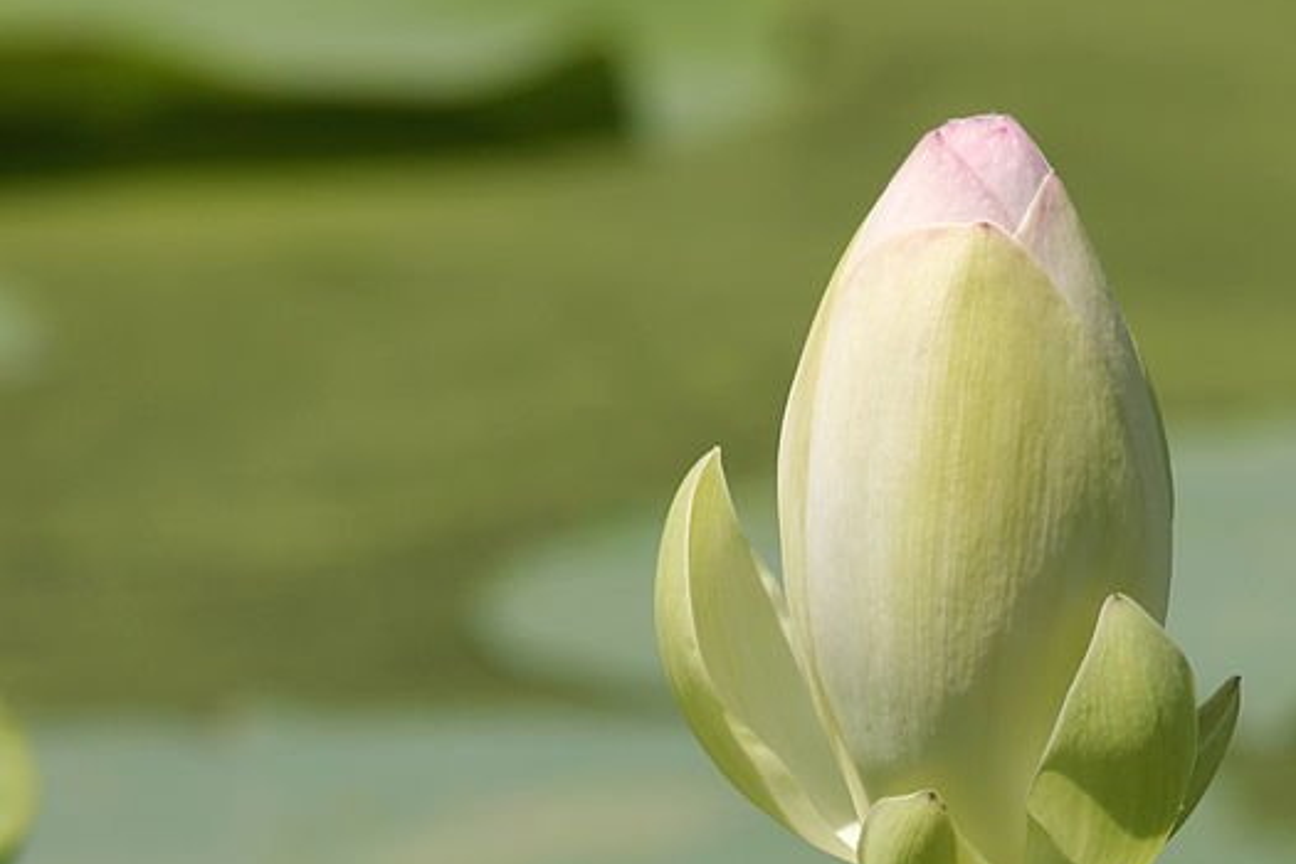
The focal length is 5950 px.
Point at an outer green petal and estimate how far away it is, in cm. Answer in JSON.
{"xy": [951, 514], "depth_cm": 75.5}
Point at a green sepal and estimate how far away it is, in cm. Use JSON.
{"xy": [1114, 764], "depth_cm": 75.7}
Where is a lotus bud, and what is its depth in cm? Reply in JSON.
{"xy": [951, 571], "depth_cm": 75.7}
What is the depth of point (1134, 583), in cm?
76.8
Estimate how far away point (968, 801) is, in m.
0.770
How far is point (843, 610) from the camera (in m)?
0.764
